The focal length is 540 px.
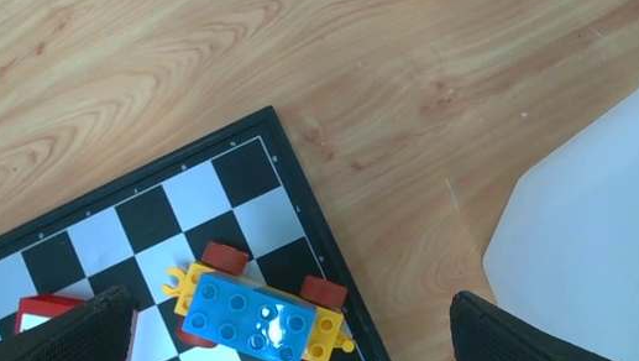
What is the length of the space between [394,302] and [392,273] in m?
0.02

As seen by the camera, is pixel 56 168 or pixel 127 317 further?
pixel 56 168

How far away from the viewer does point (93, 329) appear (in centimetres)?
11.4

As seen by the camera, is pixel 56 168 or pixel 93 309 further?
pixel 56 168

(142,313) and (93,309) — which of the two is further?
(142,313)

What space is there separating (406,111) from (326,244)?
106 millimetres

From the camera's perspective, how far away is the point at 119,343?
0.431ft

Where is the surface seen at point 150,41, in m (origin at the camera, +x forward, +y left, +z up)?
(0.379, 0.120, 0.097)

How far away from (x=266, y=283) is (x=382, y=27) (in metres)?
0.19

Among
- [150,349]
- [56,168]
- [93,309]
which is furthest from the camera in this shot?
[56,168]

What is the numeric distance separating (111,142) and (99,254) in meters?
0.08

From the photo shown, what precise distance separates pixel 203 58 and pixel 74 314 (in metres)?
0.29

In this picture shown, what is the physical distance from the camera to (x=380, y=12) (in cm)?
37.8

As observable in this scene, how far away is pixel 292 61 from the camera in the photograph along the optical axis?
0.38 meters

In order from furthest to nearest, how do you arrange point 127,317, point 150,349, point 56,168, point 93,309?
point 56,168
point 150,349
point 127,317
point 93,309

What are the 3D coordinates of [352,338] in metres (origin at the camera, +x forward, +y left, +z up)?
(0.330, -0.021, -0.099)

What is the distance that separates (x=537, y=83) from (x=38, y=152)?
34.6 centimetres

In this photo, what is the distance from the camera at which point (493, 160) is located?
14.31 inches

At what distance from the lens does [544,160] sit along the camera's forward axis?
0.35 meters

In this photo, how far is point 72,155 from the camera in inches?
14.56

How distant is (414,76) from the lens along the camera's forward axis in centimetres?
37.2

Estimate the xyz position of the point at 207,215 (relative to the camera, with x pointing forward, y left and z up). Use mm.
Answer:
(342, 73, -23)

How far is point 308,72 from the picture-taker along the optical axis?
374mm
